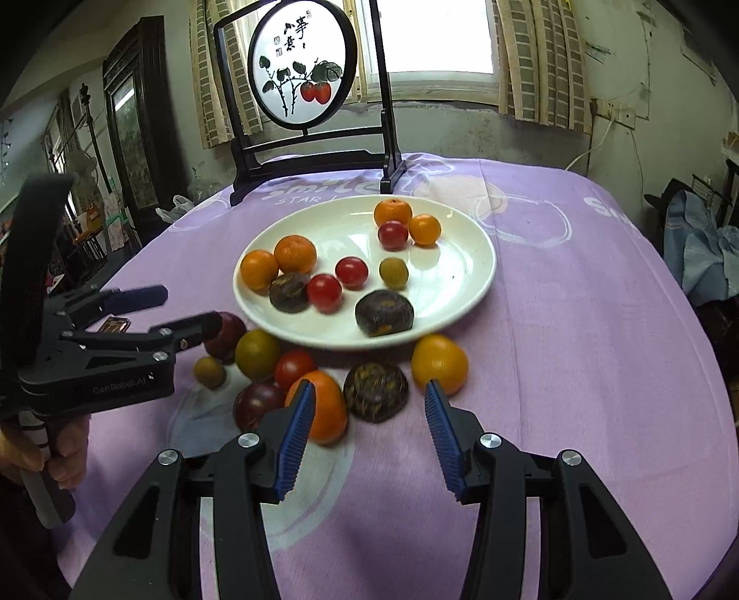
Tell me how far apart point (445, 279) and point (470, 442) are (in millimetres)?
201

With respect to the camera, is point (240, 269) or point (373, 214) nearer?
point (240, 269)

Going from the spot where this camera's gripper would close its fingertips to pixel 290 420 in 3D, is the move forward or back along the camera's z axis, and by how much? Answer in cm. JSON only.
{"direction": "back", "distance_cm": 3.9}

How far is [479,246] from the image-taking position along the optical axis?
0.268 m

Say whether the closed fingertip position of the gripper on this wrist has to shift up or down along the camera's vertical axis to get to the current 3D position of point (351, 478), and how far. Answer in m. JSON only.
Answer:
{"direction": "down", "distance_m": 0.060}

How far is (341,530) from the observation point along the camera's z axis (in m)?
0.124

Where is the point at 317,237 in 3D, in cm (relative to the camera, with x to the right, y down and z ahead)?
(-6.7, -9.7, 34.4)

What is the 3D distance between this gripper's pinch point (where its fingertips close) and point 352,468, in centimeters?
6.2

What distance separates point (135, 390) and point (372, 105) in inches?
46.11

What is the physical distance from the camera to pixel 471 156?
37.05 inches

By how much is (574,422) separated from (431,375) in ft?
0.354

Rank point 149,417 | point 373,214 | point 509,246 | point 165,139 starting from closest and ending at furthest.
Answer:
point 149,417 < point 509,246 < point 373,214 < point 165,139

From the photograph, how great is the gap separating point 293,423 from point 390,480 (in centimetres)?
8.9

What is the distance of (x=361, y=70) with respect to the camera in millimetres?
796

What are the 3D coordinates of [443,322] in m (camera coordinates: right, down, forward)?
(0.048, 0.006, 0.185)

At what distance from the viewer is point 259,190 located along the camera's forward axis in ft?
1.860

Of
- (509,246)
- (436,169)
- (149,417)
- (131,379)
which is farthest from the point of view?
(436,169)

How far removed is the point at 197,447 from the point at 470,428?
19.0 cm

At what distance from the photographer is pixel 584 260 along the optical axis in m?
0.256

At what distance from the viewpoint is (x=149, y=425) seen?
17.7 centimetres

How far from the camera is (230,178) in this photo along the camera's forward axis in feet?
4.161

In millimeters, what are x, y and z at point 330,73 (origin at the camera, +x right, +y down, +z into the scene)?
(-69, -404, 347)

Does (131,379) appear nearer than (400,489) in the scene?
Yes

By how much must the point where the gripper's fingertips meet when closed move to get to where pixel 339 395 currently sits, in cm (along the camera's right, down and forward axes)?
(-1.9, 1.0, 2.9)

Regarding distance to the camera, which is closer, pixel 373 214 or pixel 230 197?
pixel 373 214

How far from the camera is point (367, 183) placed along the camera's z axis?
0.483 meters

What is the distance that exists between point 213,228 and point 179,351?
0.394 meters
